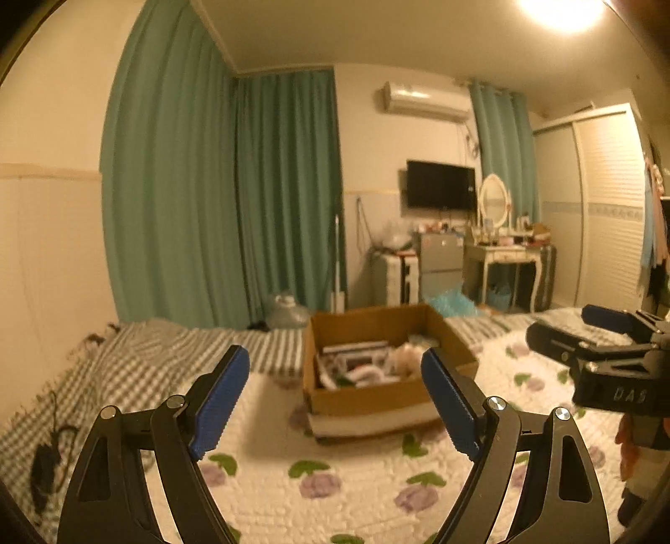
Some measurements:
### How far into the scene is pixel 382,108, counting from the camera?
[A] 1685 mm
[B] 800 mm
A

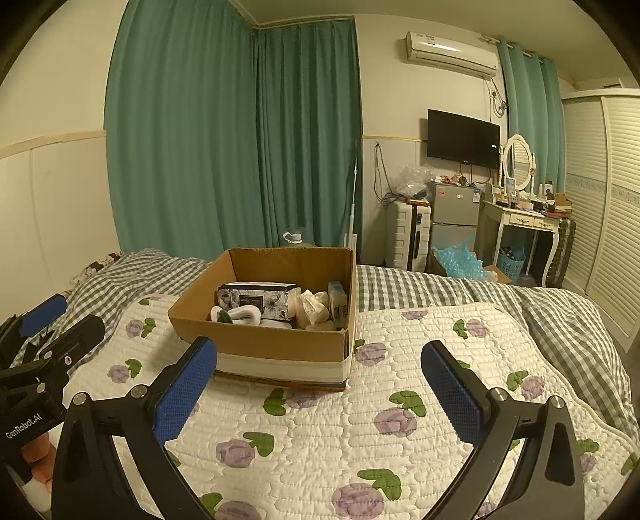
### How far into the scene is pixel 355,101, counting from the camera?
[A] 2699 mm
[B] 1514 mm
B

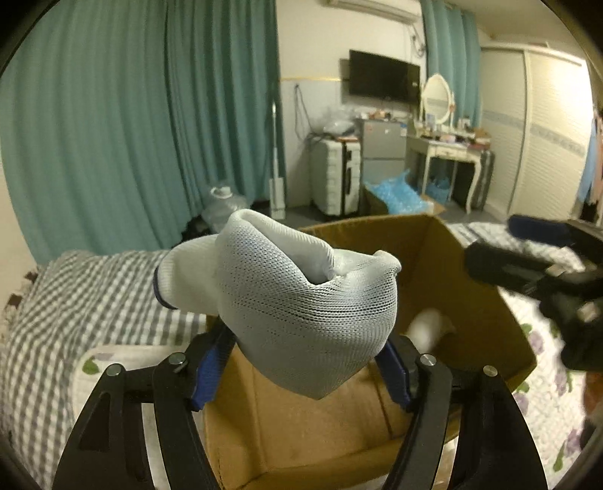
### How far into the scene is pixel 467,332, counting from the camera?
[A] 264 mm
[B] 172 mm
B

